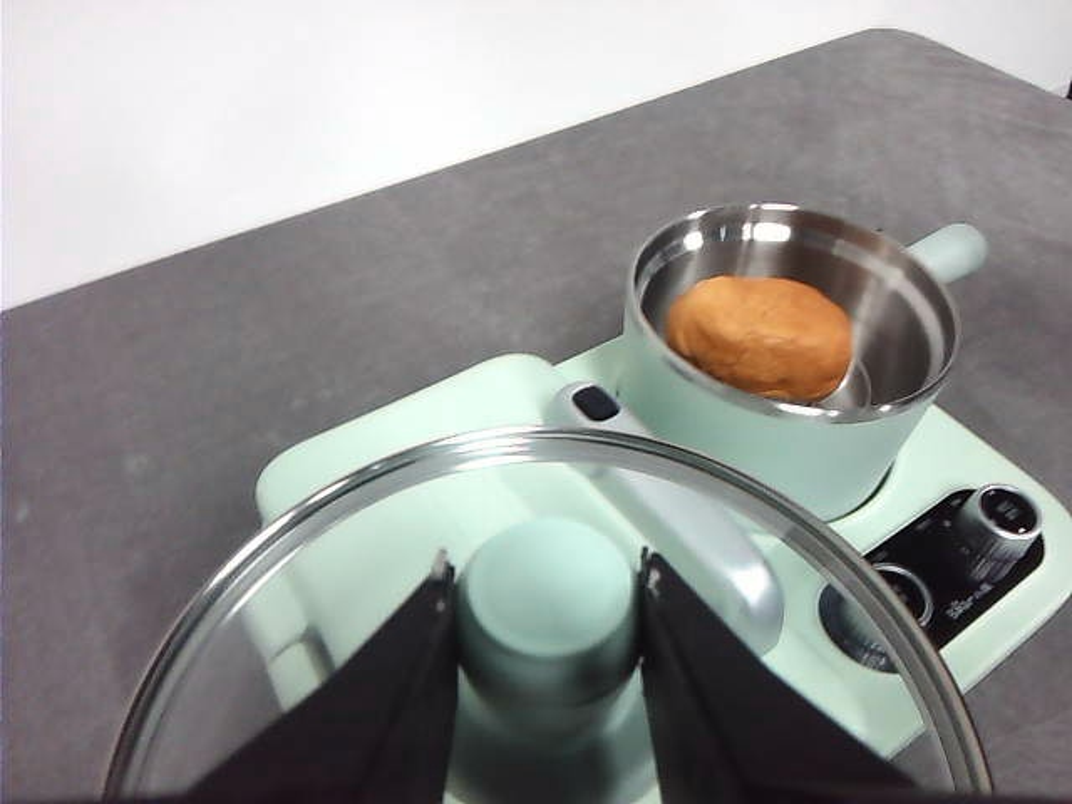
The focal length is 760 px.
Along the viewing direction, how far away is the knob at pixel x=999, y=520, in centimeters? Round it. 37 cm
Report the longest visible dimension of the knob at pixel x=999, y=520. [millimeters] 49 mm
